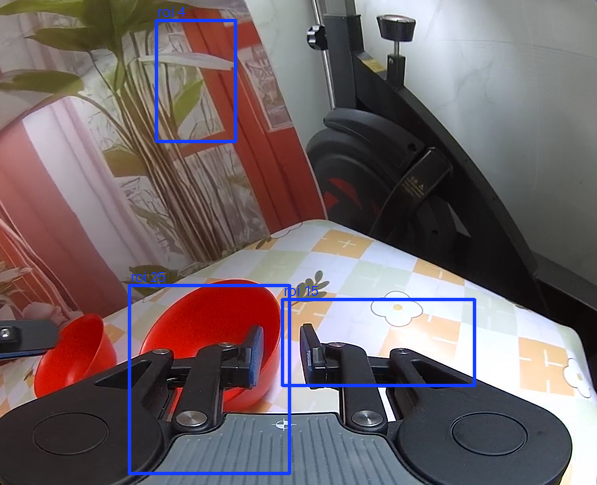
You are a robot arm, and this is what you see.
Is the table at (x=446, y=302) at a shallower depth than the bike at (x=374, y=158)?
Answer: yep
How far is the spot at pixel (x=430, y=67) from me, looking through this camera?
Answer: roughly 574 mm
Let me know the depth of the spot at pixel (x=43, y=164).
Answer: roughly 327 mm
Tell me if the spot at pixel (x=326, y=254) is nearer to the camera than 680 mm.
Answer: yep
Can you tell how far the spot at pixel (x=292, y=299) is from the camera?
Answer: roughly 276 mm
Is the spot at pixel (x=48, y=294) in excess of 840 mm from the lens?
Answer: nope
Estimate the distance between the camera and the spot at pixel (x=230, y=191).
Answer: roughly 481 mm
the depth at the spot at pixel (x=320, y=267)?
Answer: roughly 301 mm
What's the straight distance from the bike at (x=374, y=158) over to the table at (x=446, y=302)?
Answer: roughly 328 mm
